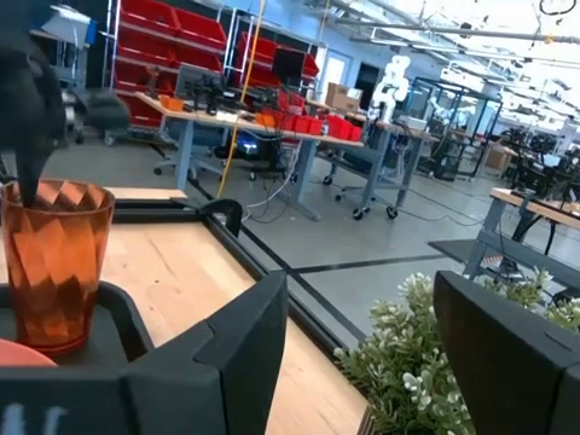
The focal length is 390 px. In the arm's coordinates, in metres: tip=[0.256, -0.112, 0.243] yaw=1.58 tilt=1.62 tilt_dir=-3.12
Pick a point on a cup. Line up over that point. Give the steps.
Cup: pixel (56, 231)
Spot straight below the gripper: below the picture
Gap right in the picture ≈ -0.218 m
Gap up in the picture ≈ 0.218 m
Picture right, in the arm's axes = (cos(yaw), sin(yaw)) = (cos(1.58), sin(1.58)) = (-0.009, 1.000)
Picture up, in the arm's axes = (-sin(yaw), cos(yaw)) = (-1.000, -0.009)
Move = gap right * picture right + gap up * picture up = -0.218 * (-0.009, 1.000) + 0.218 * (-1.000, -0.009) = (-0.216, -0.220) m
Target = tip + move = (0.256, -0.112) + (-0.216, -0.220) = (0.040, -0.332) m
Length of the move = sqrt((-0.216)^2 + (-0.220)^2) = 0.308 m
Already lined up (within 0.02 m)? 0.308 >= 0.02, so no
